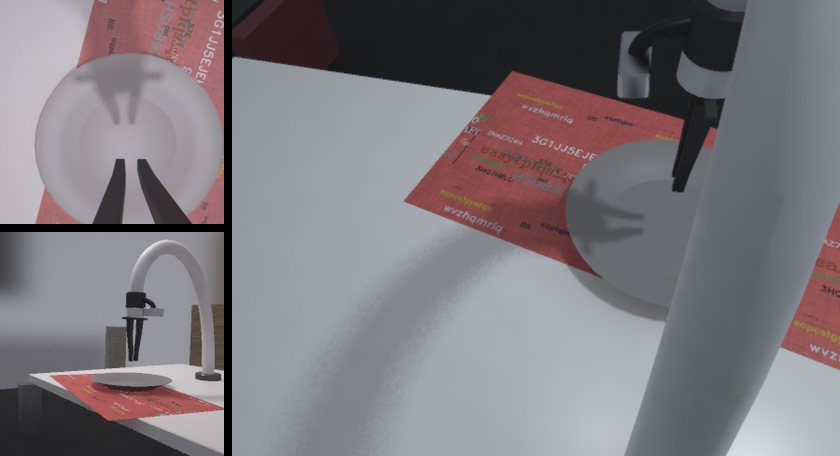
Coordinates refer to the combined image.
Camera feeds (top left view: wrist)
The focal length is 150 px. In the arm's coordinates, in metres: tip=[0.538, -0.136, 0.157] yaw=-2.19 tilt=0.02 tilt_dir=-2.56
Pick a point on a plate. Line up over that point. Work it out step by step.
Plate: pixel (130, 128)
Spot straight below the gripper: (126, 141)
Offset right in the picture ~ 0.005 m
Offset up in the picture ~ 0.018 m
Picture right, in the arm's axes = (cos(yaw), sin(yaw)) = (cos(-2.19), sin(-2.19)) = (-0.580, -0.814)
Picture up, in the arm's axes = (-sin(yaw), cos(yaw)) = (0.814, -0.580)
Move = offset right * picture right + offset up * picture up = 0.005 * (-0.580, -0.814) + 0.018 * (0.814, -0.580) = (0.012, -0.015) m
Goal = tip + move = (0.538, -0.136) + (0.012, -0.015) = (0.550, -0.151) m
Length of the move = sqrt(0.012**2 + (-0.015)**2) = 0.019 m
Lined up before the move (within 0.02 m)? 0.019 < 0.02, so yes
